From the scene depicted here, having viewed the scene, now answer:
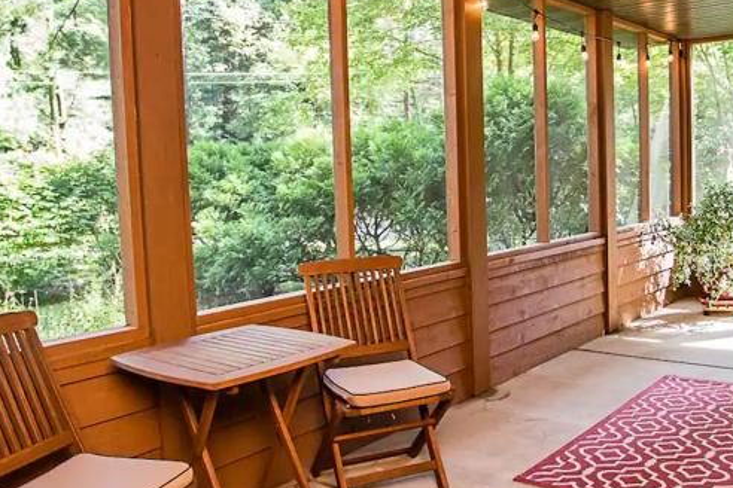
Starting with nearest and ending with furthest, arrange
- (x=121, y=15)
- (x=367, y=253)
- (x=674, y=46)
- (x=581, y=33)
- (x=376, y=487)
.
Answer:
1. (x=121, y=15)
2. (x=376, y=487)
3. (x=367, y=253)
4. (x=581, y=33)
5. (x=674, y=46)

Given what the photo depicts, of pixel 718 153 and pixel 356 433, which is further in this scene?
pixel 718 153

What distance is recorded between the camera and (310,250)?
3682mm

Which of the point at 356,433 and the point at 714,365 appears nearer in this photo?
the point at 356,433

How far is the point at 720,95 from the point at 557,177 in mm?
2549

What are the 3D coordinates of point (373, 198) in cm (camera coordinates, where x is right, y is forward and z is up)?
(5, 390, 24)

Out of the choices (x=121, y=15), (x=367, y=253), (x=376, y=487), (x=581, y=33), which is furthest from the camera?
(x=581, y=33)

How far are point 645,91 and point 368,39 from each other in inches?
124

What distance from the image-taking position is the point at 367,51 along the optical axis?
12.8 ft

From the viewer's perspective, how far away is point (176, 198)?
286 cm

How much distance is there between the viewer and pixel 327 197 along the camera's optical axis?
145 inches

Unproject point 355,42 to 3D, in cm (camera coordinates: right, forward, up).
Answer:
(-5, 387, 107)

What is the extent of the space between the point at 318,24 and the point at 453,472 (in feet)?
7.52

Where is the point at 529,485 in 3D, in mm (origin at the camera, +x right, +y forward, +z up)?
(680, 3026, -995)

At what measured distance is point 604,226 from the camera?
5367mm

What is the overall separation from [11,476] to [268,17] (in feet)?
7.68

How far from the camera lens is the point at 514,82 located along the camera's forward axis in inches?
188

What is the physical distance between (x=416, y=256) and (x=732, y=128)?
4120mm

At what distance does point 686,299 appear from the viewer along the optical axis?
21.9 ft

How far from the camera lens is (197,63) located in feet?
11.6

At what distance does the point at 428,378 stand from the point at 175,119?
1.39m

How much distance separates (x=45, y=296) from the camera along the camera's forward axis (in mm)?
3115

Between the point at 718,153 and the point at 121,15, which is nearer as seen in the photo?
the point at 121,15
